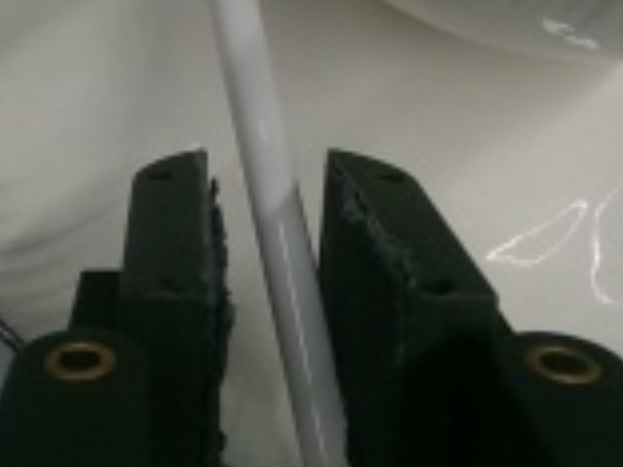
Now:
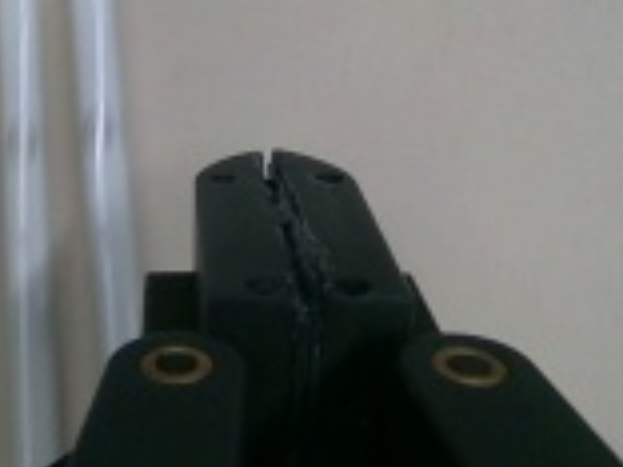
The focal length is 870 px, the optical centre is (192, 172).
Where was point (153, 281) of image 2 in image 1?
on the gripper
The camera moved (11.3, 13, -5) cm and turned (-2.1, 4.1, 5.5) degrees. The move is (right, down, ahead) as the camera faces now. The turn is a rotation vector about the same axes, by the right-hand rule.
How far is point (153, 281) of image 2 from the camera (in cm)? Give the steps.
Match in image 1: it moves with the camera, so can't triangulate
Estimated depth ≈ 9.2 cm
